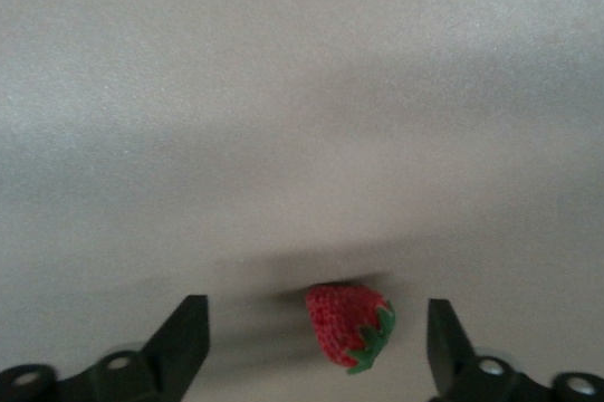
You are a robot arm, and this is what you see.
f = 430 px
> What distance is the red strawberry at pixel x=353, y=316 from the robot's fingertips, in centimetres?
1.5 centimetres
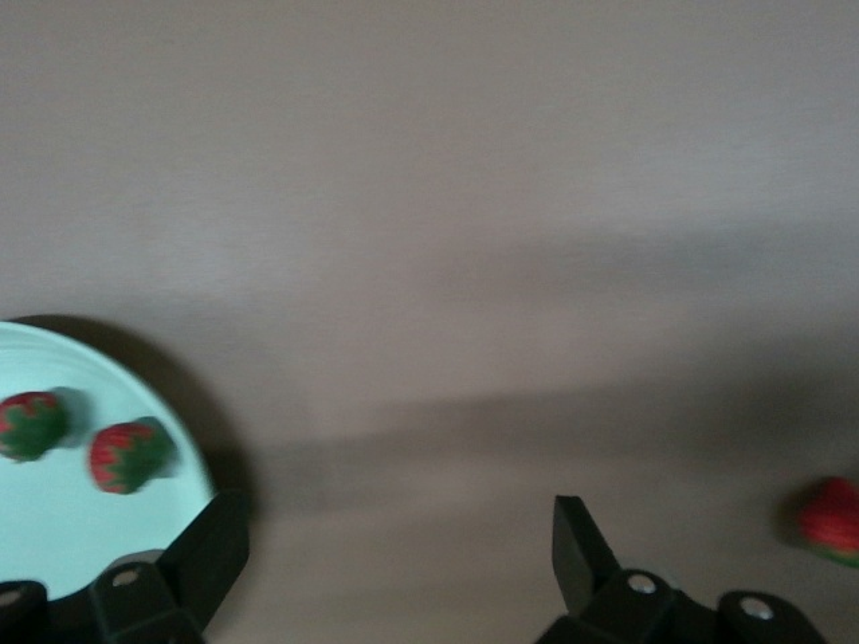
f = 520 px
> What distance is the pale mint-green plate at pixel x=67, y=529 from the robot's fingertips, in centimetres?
20.0 centimetres
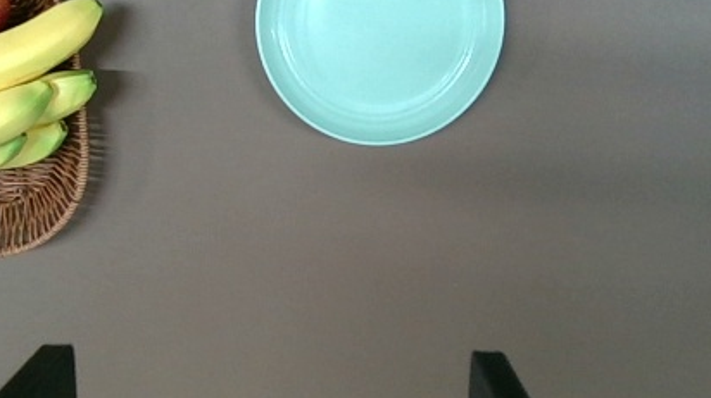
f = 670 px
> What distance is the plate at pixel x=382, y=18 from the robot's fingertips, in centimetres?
42.8 centimetres
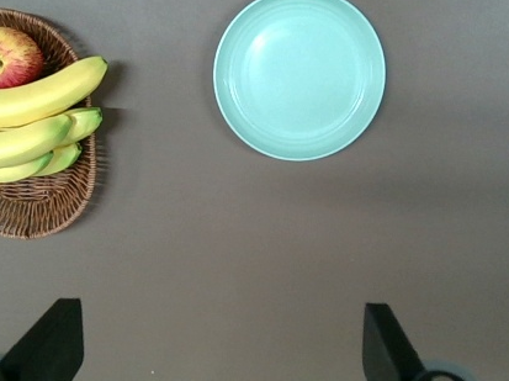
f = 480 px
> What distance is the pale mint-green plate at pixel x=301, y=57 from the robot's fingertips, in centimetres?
44.5 centimetres
